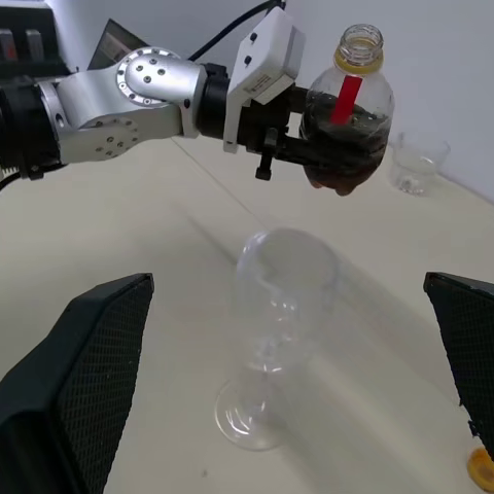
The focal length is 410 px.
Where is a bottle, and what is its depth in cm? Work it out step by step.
Position in the image: (350, 102)
Edge pixels: (306, 95), (392, 112)
Size in the image = √((392 − 306)² + (112 − 95)²) = 88 px
Physical size ≈ 6.3 cm
Depth = focal length × physical size ÷ size in the image = 410 × 6.3 ÷ 88 = 29.4 cm
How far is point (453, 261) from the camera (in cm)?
54.0
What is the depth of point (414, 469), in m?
0.328
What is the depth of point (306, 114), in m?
0.311
